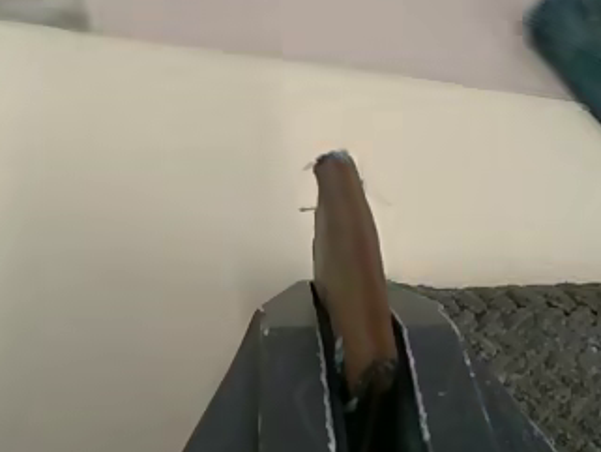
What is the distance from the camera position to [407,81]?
0.535 ft

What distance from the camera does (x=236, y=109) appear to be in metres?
0.141

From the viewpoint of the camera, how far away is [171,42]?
152 mm

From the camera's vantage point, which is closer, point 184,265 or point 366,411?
point 366,411

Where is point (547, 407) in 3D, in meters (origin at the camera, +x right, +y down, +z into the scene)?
(0.035, 0.026, 0.105)

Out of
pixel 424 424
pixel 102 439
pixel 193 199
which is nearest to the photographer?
pixel 424 424

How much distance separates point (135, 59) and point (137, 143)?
0.081 ft

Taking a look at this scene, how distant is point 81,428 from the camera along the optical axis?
0.296 ft

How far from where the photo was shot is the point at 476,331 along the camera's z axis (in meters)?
0.110

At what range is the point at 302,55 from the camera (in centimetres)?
16.0

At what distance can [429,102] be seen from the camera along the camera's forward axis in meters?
0.160

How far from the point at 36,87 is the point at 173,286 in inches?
1.96

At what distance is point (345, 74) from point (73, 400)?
0.093 m

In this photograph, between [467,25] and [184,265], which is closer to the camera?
[184,265]

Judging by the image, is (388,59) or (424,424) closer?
(424,424)

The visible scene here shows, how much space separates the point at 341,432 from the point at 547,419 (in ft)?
0.168

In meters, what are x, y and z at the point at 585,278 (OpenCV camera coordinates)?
(0.050, 0.009, 0.132)

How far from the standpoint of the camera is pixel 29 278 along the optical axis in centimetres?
10.5

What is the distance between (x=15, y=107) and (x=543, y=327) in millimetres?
95

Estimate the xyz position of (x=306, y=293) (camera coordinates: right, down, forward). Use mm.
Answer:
(0, 8, 89)

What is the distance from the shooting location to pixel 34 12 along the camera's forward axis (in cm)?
14.7

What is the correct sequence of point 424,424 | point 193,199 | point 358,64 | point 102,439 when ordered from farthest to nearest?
point 358,64, point 193,199, point 102,439, point 424,424
